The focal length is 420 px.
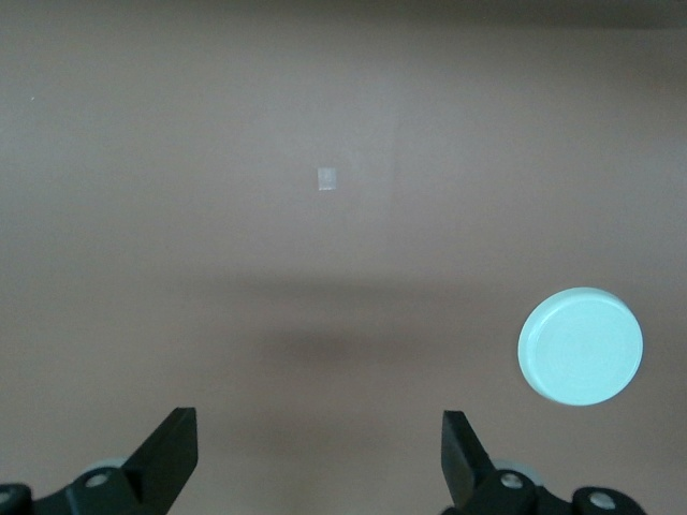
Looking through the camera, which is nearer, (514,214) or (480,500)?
(480,500)

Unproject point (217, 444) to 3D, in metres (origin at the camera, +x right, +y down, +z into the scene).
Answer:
(-0.198, 0.279, 0.633)

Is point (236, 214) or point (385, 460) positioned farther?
point (385, 460)

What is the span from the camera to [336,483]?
2.093 ft

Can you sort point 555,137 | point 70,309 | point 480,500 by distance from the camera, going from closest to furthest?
point 480,500 → point 555,137 → point 70,309

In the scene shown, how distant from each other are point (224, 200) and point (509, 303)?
0.434m

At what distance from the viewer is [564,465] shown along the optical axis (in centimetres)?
63.3

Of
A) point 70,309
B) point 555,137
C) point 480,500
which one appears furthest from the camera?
point 70,309

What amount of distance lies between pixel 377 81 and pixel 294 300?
32.6cm

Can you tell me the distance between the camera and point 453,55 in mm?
552

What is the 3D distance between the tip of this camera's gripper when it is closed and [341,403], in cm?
48.2

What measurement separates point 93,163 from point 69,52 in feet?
0.486

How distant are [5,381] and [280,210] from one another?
494mm

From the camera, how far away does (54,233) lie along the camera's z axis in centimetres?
59.3

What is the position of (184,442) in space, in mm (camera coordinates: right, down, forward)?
(-55, 61, 140)

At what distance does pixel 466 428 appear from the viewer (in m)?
0.134

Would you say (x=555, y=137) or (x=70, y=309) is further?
(x=70, y=309)

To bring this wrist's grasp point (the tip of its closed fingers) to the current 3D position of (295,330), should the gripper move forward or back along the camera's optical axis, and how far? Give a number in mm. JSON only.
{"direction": "forward", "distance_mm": 445}

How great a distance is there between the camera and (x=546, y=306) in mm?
595

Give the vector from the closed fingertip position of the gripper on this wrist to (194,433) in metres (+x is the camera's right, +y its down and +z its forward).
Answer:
(-0.046, 0.002, -0.010)

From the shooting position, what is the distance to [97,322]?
61.1 cm

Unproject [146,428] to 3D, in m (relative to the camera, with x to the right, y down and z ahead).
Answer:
(-0.307, 0.256, 0.633)

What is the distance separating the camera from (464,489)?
0.121 m

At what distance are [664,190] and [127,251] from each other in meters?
0.766

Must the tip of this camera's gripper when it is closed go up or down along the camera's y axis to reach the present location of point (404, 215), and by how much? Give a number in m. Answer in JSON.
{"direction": "up", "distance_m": 0.128}

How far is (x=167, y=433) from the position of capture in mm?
131

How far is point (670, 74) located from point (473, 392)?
0.510m
